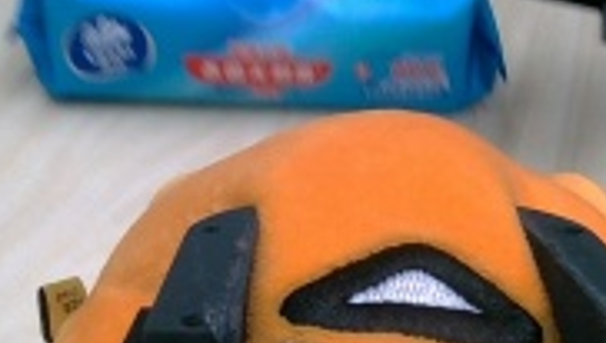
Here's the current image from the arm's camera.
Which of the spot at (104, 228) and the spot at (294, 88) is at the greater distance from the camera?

spot at (294, 88)

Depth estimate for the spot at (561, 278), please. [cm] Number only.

8.3

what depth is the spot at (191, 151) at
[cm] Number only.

30.3

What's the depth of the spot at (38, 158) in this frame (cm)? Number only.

29.4

